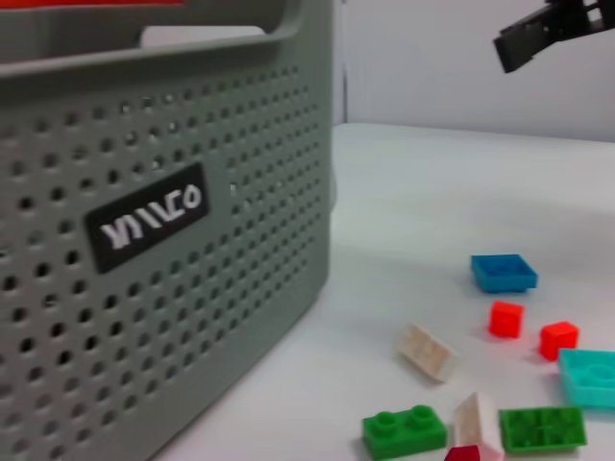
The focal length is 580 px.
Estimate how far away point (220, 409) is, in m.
0.27
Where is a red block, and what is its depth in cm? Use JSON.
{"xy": [560, 335], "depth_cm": 29.3}
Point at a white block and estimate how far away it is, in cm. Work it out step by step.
Position in the image: (428, 352)
Opposite edges: (404, 336), (452, 371)
Span in the image = √((452 − 404)² + (371 − 336)²) = 59 px
True span ≈ 3.1 cm
Distance = focal length × true span ÷ span in the image = 580 × 3.1 ÷ 59 = 30.5 cm
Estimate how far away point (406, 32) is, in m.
0.81
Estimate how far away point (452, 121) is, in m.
0.82
